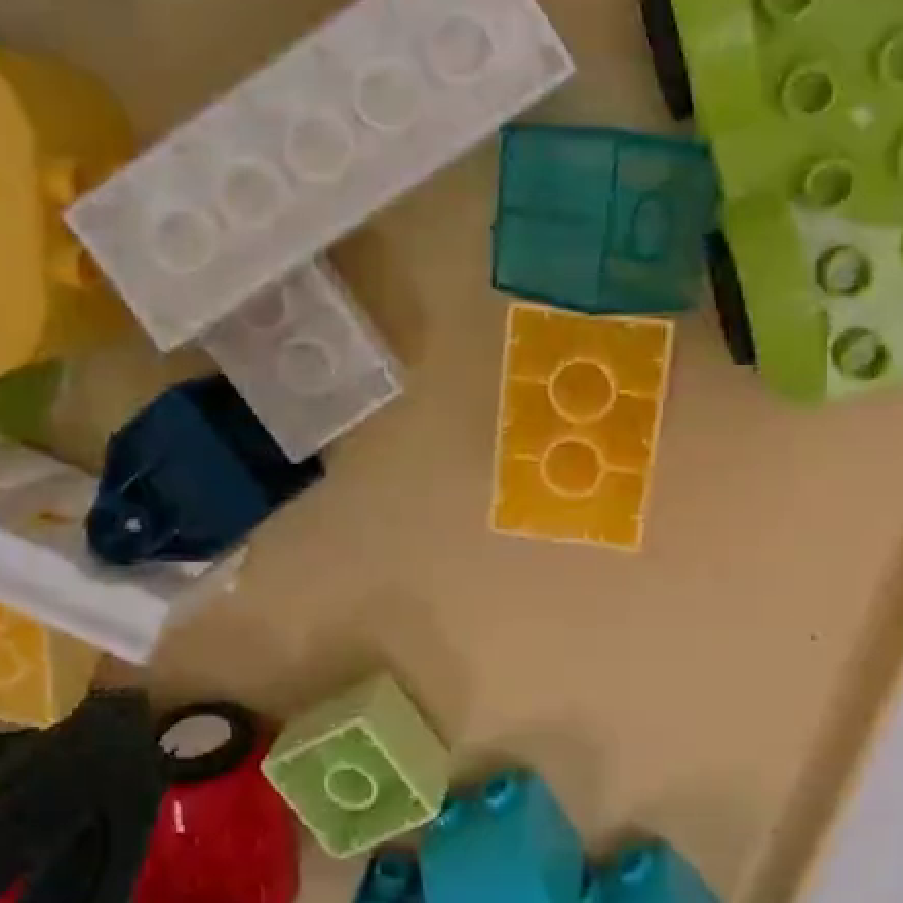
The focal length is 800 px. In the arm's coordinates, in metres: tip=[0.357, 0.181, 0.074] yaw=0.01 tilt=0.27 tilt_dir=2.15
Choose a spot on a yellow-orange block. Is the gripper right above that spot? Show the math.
Yellow-orange block: pixel (5, 668)
Spot straight below the gripper: (605, 523)
Offset right in the image ≈ -0.148 m
Offset up in the image ≈ -0.046 m
Image right, in the arm's axes = (cos(yaw), sin(yaw)) = (cos(0.01), sin(0.01)) = (1.000, 0.010)
Image up, in the arm's axes = (-sin(yaw), cos(yaw)) = (-0.010, 1.000)
Move = offset right × image right + offset up × image up = -0.148 × (1.000, 0.010) + (-0.046) × (-0.010, 1.000) = (-0.148, -0.047) m
Goal = tip + move = (0.357, 0.181) + (-0.148, -0.047) = (0.209, 0.134) m
Length of the move = √((-0.148)² + (-0.047)²) = 0.155 m
Lined up (within 0.02 m)? 0.155 ≥ 0.02, so no
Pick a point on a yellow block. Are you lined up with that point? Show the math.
Yellow block: pixel (583, 388)
Spot straight below the gripper: (605, 523)
Offset right in the image ≈ -0.005 m
Offset up in the image ≈ 0.028 m
Image right, in the arm's axes = (cos(yaw), sin(yaw)) = (cos(0.01), sin(0.01)) = (1.000, 0.010)
Image up, in the arm's axes = (-sin(yaw), cos(yaw)) = (-0.010, 1.000)
Move = offset right × image right + offset up × image up = -0.005 × (1.000, 0.010) + 0.028 × (-0.010, 1.000) = (-0.005, 0.028) m
Goal = tip + move = (0.357, 0.181) + (-0.005, 0.028) = (0.352, 0.209) m
Length of the move = √((-0.005)² + 0.028²) = 0.028 m
Lined up (within 0.02 m)? 0.028 ≥ 0.02, so no
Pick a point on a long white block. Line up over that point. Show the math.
Long white block: pixel (415, 72)
Spot straight below the gripper: (605, 523)
Offset right in the image ≈ -0.035 m
Offset up in the image ≈ 0.087 m
Image right, in the arm's axes = (cos(yaw), sin(yaw)) = (cos(0.01), sin(0.01)) = (1.000, 0.010)
Image up, in the arm's axes = (-sin(yaw), cos(yaw)) = (-0.010, 1.000)
Move = offset right × image right + offset up × image up = -0.035 × (1.000, 0.010) + 0.087 × (-0.010, 1.000) = (-0.036, 0.087) m
Goal = tip + move = (0.357, 0.181) + (-0.036, 0.087) = (0.321, 0.268) m
Length of the move = √((-0.036)² + 0.087²) = 0.094 m
Lined up before the move (within 0.02 m)? 0.094 ≥ 0.02, so no
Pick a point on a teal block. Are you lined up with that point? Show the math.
Teal block: pixel (606, 214)
Spot straight below the gripper: (605, 523)
Offset right in the image ≈ 0.000 m
Offset up in the image ≈ 0.061 m
Image right, in the arm's axes = (cos(yaw), sin(yaw)) = (cos(0.01), sin(0.01)) = (1.000, 0.010)
Image up, in the arm's axes = (-sin(yaw), cos(yaw)) = (-0.010, 1.000)
Move = offset right × image right + offset up × image up = 0.000 × (1.000, 0.010) + 0.061 × (-0.010, 1.000) = (-0.001, 0.061) m
Goal = tip + move = (0.357, 0.181) + (-0.001, 0.061) = (0.356, 0.242) m
Length of the move = √((-0.001)² + 0.061²) = 0.061 m
Lined up (within 0.02 m)? 0.061 ≥ 0.02, so no
